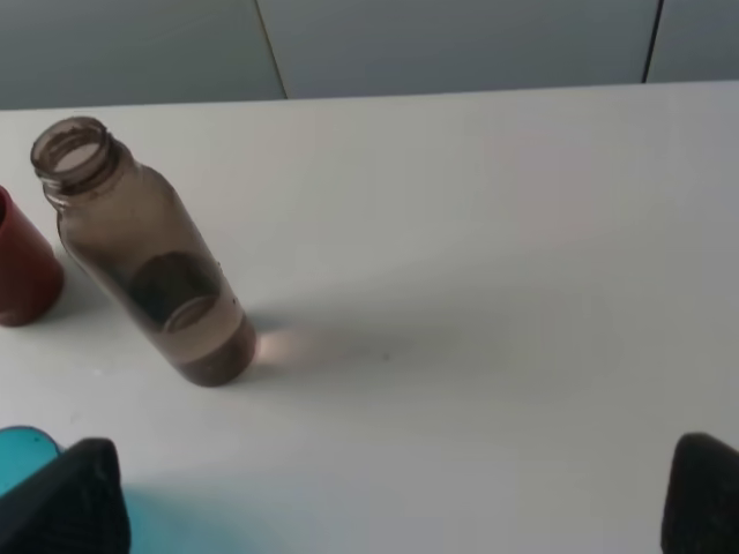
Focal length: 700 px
### To bring the bottle to the teal cup, is the motion to the right or to the left in the image?
(a) right
(b) left
b

### Going by the picture alone, is the bottle up or down from the teal cup? Select one.
(a) up
(b) down
a

